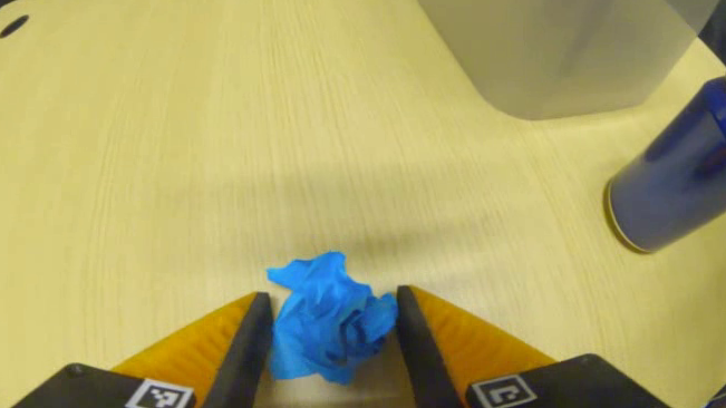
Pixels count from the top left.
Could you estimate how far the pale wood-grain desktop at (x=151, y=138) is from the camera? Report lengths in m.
0.20m
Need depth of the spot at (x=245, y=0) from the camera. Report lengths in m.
0.26m
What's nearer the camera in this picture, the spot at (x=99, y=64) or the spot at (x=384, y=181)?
the spot at (x=384, y=181)
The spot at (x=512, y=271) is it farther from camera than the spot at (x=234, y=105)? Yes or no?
no
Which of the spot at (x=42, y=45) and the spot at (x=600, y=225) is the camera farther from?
the spot at (x=42, y=45)
